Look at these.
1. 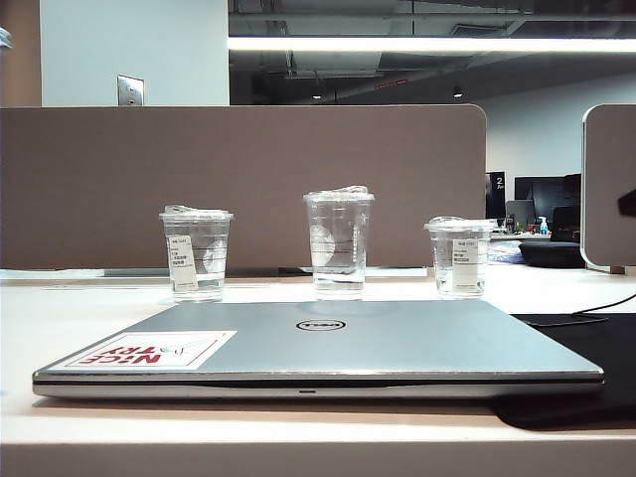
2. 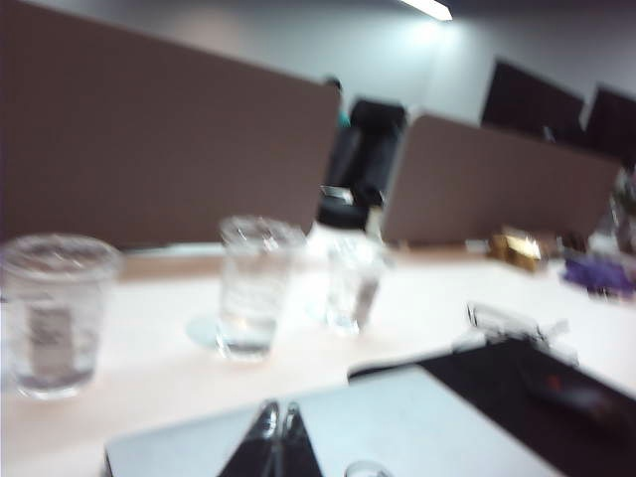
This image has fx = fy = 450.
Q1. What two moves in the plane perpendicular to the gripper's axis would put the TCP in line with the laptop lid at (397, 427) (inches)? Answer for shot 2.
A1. right: 2.8 in, then down: 10.5 in

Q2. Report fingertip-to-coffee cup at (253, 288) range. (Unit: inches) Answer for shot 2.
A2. 15.6 in

